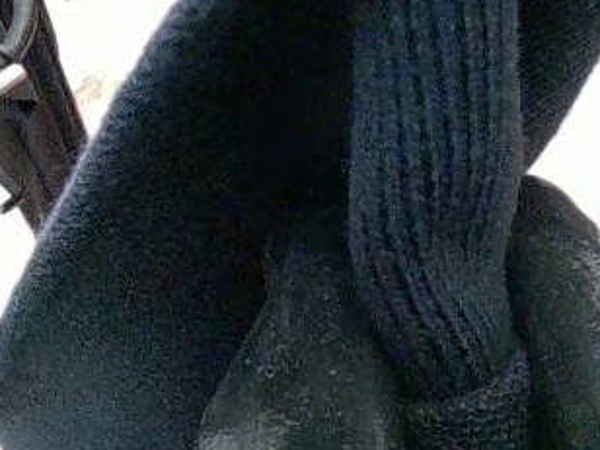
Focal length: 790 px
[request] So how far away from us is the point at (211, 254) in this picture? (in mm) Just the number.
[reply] 88
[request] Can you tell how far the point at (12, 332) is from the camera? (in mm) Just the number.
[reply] 92
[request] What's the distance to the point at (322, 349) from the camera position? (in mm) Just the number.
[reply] 61
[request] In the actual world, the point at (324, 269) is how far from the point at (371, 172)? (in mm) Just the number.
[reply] 12
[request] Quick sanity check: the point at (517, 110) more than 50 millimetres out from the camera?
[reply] Yes
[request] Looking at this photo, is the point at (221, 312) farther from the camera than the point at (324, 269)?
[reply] Yes
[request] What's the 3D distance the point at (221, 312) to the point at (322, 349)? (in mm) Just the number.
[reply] 36
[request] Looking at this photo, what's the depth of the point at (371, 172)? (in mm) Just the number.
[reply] 61
